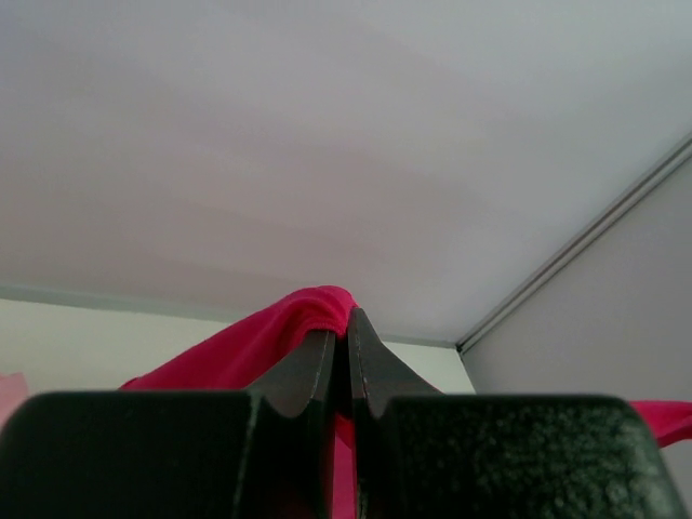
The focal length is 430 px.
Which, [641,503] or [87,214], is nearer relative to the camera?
[641,503]

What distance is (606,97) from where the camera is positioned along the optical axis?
0.662m

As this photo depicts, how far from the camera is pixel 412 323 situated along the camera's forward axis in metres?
1.031

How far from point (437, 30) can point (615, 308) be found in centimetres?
66.3

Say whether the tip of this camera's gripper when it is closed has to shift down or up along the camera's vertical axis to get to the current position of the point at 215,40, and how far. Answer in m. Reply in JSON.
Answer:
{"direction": "up", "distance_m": 0.272}

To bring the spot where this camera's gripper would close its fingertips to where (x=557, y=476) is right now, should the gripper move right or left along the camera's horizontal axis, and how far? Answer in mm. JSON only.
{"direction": "right", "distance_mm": 17}

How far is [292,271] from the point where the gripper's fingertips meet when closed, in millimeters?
649

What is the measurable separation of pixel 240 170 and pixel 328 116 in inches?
5.74

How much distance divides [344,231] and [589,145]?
45.3 centimetres

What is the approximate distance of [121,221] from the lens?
0.619m

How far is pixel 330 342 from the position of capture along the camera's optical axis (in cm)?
11.0

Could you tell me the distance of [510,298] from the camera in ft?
3.424

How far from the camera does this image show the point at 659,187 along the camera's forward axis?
0.822m

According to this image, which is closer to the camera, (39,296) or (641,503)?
(641,503)

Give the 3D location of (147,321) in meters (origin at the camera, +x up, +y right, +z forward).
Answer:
(-0.095, -0.343, 0.723)

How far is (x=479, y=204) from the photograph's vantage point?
2.549 feet

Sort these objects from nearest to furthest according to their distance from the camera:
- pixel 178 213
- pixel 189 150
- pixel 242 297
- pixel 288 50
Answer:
pixel 288 50 → pixel 189 150 → pixel 178 213 → pixel 242 297

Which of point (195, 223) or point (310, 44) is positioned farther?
point (195, 223)

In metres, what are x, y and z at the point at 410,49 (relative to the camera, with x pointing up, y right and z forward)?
(0.274, 0.079, 0.533)

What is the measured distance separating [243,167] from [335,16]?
231 millimetres

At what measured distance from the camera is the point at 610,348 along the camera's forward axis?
0.847m

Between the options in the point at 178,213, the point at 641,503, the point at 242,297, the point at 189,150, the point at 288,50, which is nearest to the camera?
the point at 641,503

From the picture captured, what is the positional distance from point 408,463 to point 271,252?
723 millimetres

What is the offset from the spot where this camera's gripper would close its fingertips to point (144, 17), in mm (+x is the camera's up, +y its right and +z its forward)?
(279, -213, 293)

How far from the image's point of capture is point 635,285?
82.9cm

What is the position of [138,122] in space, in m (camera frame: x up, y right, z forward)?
(0.178, -0.259, 0.521)

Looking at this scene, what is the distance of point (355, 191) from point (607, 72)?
0.417 m
